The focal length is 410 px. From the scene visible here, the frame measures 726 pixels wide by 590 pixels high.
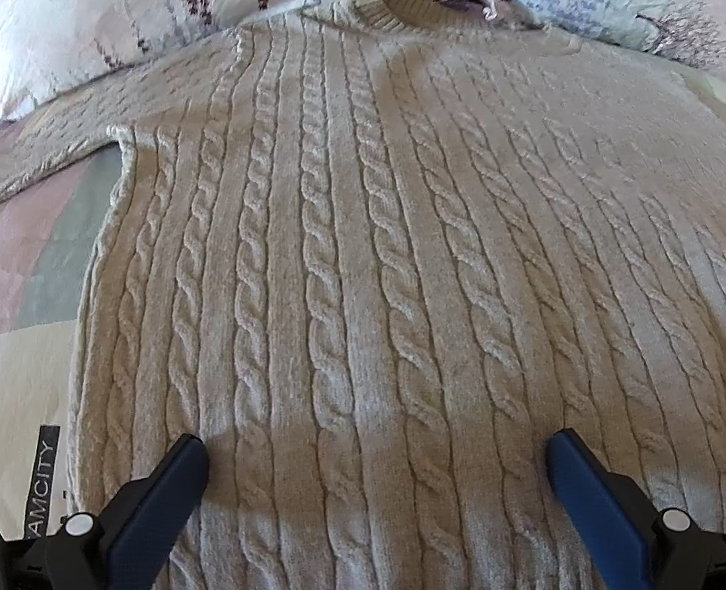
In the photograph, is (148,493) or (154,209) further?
(154,209)

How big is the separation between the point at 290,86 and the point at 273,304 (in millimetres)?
166

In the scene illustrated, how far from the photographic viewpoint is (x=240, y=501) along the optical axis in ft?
0.325

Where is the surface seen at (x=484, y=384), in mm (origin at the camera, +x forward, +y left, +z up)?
(115, -36, -26)

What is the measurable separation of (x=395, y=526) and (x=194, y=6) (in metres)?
0.386

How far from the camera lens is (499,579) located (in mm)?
82

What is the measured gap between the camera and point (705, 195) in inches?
6.81

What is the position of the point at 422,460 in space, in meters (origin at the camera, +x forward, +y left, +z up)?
(0.103, -0.016, -0.045)

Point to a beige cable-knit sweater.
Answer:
(382, 264)

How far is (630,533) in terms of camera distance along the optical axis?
0.184 ft

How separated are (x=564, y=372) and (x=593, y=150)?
145mm

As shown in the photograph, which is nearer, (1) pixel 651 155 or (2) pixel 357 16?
(1) pixel 651 155

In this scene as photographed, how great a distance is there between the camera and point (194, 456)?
97mm

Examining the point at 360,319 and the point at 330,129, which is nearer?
the point at 360,319

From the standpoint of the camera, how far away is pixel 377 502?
9.7cm

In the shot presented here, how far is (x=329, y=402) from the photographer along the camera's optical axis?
116mm

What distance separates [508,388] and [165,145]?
203mm

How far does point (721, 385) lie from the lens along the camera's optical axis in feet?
0.349
